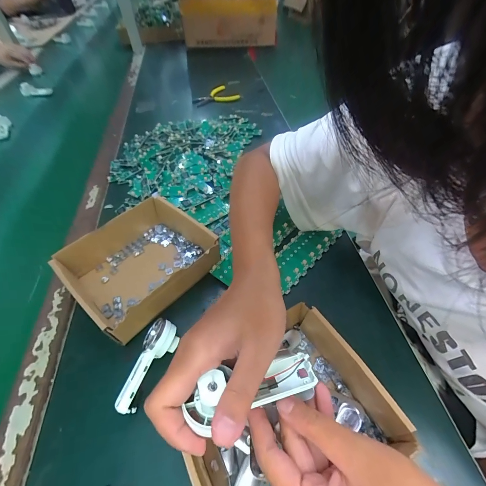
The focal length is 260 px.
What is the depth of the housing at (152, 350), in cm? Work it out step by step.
Opposite edges: (170, 321), (123, 414)
True span across the line of sight ≈ 11.1 cm
Span in pixels = √((170 - 123)² + (414 - 321)²) = 104 px
Depth = focal length × true span / span in pixels = 260 × 11.1 / 104 = 27.8 cm
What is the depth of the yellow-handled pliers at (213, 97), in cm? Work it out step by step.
Opposite edges: (192, 102), (240, 95)
True span across the line of sight ≈ 13.5 cm
Span in pixels = √((240 - 192)² + (102 - 95)²) = 49 px
Depth = focal length × true span / span in pixels = 260 × 13.5 / 49 = 71.6 cm
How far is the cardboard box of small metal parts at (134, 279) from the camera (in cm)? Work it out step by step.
Opposite edges: (85, 312), (193, 218)
True span across the line of sight ≈ 19.0 cm
Span in pixels = √((193 - 85)² + (312 - 218)²) = 143 px
Depth = focal length × true span / span in pixels = 260 × 19.0 / 143 = 34.5 cm
